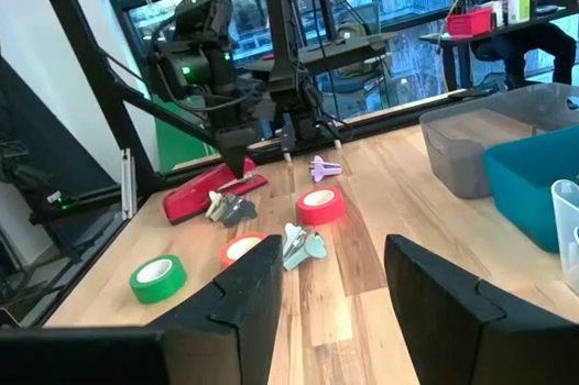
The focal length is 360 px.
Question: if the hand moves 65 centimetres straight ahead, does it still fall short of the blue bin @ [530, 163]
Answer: no

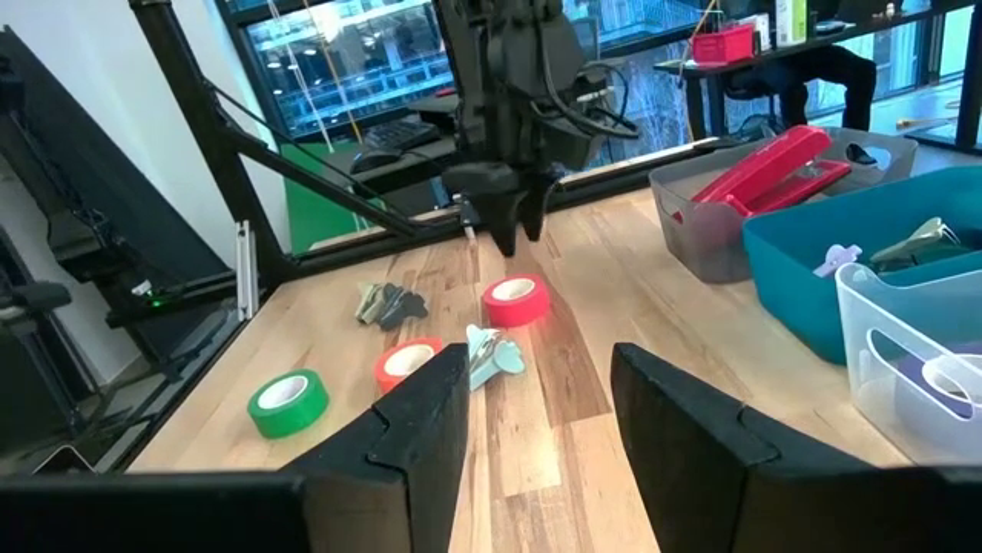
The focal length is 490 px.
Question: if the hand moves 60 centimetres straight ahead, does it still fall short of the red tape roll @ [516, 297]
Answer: no

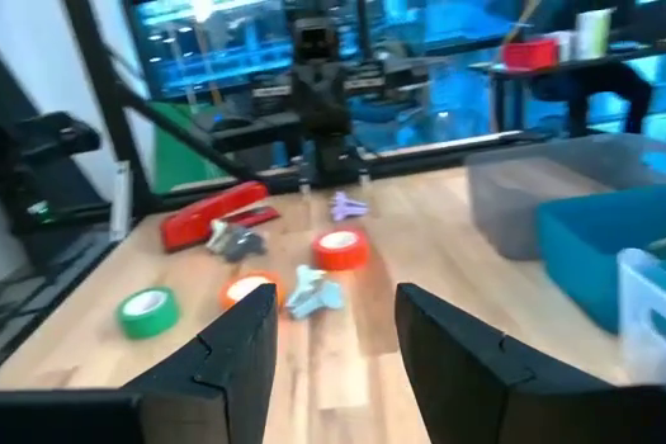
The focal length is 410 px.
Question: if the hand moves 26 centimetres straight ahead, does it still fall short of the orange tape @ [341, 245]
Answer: yes

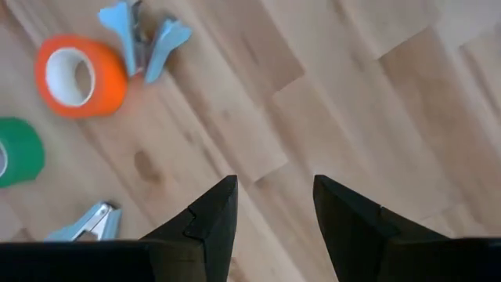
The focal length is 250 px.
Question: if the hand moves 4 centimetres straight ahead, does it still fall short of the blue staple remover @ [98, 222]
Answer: yes

